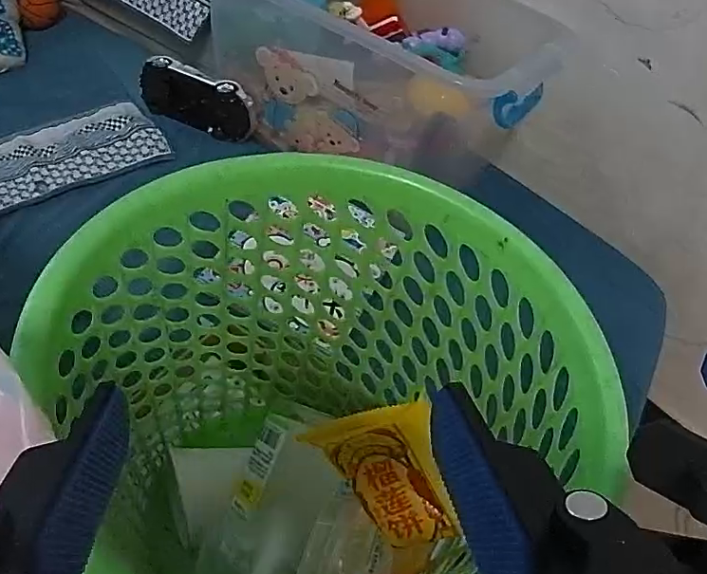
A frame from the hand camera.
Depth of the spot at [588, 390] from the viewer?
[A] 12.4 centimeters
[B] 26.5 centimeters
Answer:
B
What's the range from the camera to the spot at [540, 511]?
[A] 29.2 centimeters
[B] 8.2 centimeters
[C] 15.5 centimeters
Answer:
B
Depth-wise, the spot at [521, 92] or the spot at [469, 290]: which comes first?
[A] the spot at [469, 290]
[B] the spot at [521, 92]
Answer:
A
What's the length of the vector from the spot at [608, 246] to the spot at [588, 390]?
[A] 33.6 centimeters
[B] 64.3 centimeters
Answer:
B
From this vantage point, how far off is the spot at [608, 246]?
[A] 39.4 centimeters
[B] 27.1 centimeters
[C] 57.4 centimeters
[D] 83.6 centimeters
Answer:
D
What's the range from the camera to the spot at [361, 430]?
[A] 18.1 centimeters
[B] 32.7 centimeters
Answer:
B
